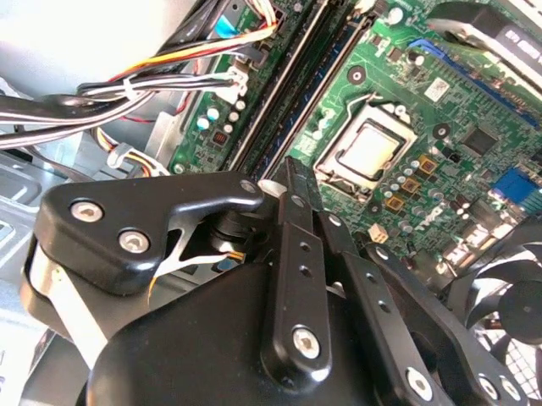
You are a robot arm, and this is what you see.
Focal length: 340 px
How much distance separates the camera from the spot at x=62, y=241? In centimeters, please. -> Approximately 6.9 cm.
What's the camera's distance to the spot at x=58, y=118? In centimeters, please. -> Approximately 15.2 cm.
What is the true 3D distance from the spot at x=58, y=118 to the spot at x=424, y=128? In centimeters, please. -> Approximately 22.2 cm.
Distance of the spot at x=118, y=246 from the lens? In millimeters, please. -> Approximately 70 mm.
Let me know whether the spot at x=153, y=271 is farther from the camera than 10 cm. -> No.
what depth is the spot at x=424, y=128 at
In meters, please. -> Approximately 0.235 m.
